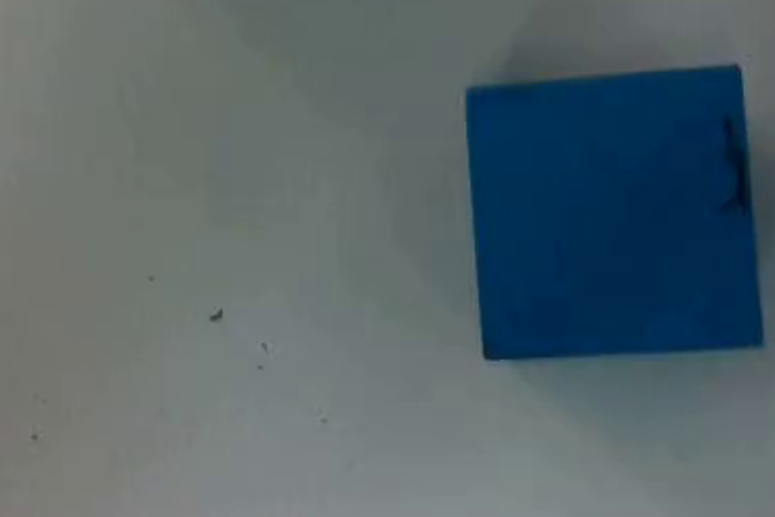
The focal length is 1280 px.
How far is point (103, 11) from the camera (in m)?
0.29
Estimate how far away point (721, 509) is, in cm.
26.7
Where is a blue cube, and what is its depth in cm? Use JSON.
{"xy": [614, 234], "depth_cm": 22.5}
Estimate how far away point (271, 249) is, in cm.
28.4
